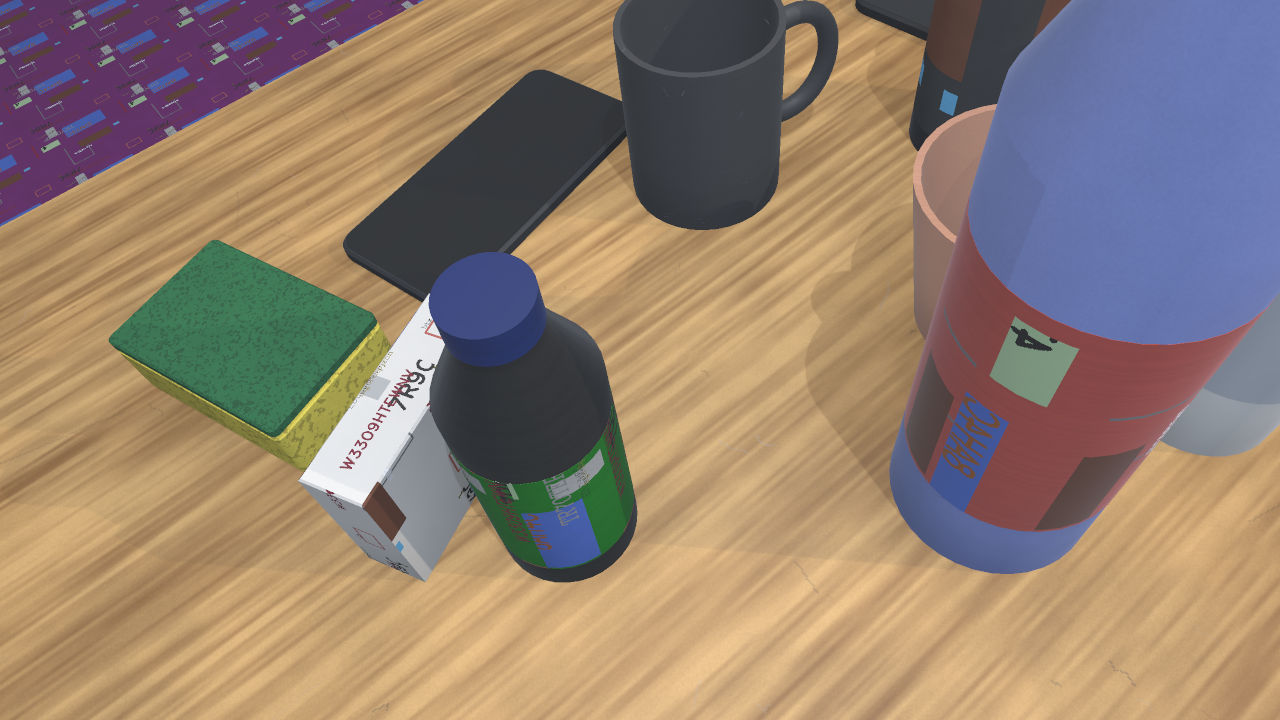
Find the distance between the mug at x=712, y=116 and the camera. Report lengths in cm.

Looking through the camera, the mug at x=712, y=116 is about 38.1 centimetres away.

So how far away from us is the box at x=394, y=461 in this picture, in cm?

In this image, the depth of the box at x=394, y=461 is roughly 30.1 centimetres.

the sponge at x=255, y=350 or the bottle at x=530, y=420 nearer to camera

Comparing the sponge at x=255, y=350 with the bottle at x=530, y=420, the nearer to the camera is the bottle.

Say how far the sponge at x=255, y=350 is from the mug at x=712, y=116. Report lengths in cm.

Measured in 3D, the distance from the sponge at x=255, y=350 to the mug at x=712, y=116 is 21.9 centimetres.

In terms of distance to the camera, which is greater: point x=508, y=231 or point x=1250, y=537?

Seen from the camera, of point x=508, y=231 and point x=1250, y=537 the further one is point x=508, y=231.

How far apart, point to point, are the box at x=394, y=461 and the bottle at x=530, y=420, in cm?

The distance separating the box at x=394, y=461 and the bottle at x=530, y=420 is roughly 7.1 centimetres.

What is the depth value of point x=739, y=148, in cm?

The camera depth at point x=739, y=148 is 40.0 centimetres.

